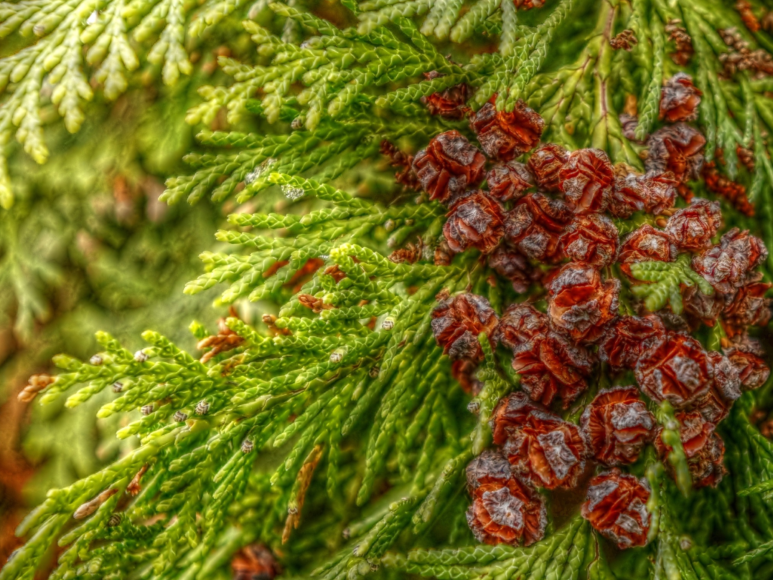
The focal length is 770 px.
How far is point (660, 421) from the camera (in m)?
0.090
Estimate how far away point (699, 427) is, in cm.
9.3
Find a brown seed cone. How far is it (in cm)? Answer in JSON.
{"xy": [538, 442], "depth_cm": 9.1}
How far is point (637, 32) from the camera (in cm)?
11.2
